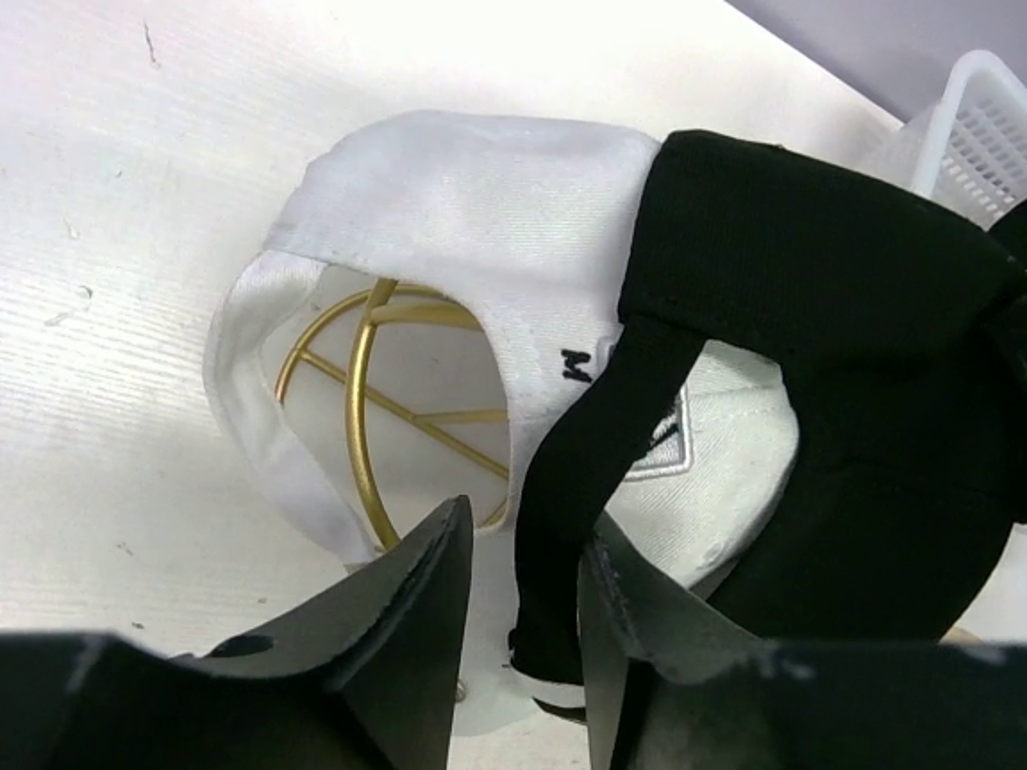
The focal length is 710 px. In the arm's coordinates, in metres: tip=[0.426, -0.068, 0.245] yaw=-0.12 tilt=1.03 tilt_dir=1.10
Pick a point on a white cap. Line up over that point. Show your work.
White cap: pixel (508, 215)
Spot straight below the gripper: (526, 510)
Error right in the image ~ 0.004 m
Error up in the image ~ 0.071 m
Image right, in the arm's axes = (cos(yaw), sin(yaw)) = (cos(-0.12), sin(-0.12)) = (0.993, -0.120)
Image up, in the arm's axes = (-sin(yaw), cos(yaw)) = (0.120, 0.993)
Move = error right * image right + error up * image up = 0.004 * (0.993, -0.120) + 0.071 * (0.120, 0.993) = (0.012, 0.070) m
Goal = tip + move = (0.426, -0.068) + (0.012, 0.070) = (0.438, 0.002) m
Distance to move = sqrt(0.012**2 + 0.070**2) = 0.071 m
Already lined up (within 0.02 m)? 0.071 >= 0.02, so no
